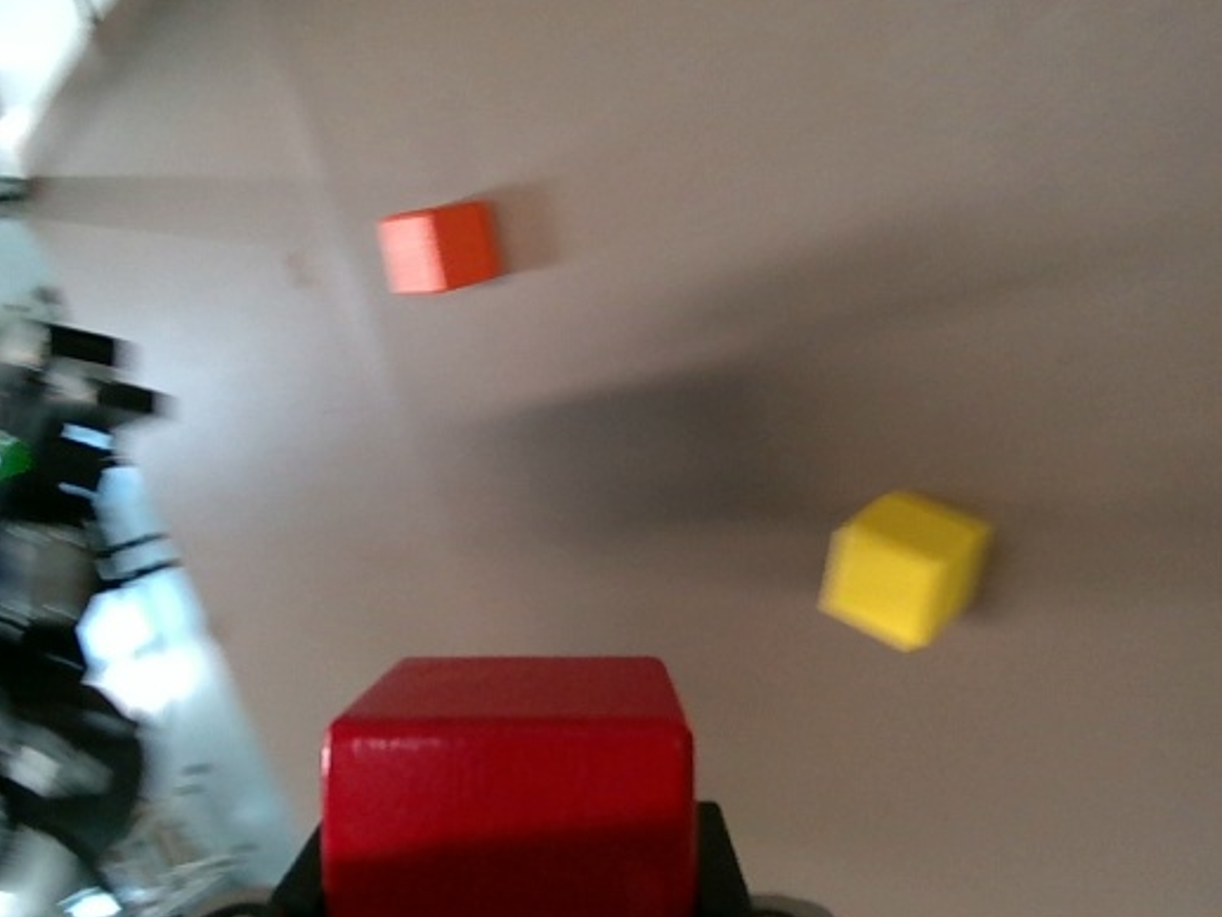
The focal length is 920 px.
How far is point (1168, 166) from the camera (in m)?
0.32
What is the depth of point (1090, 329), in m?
0.36
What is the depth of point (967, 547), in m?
0.41
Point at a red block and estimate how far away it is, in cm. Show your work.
Position in the image: (507, 830)
Endpoints: (325, 869), (693, 869)
Size in pixels = 693 - 325 = 368 px
Actual size ≈ 5.1 cm
Distance = focal length · actual size / size in pixels = 920 · 5.1 / 368 = 12.8 cm
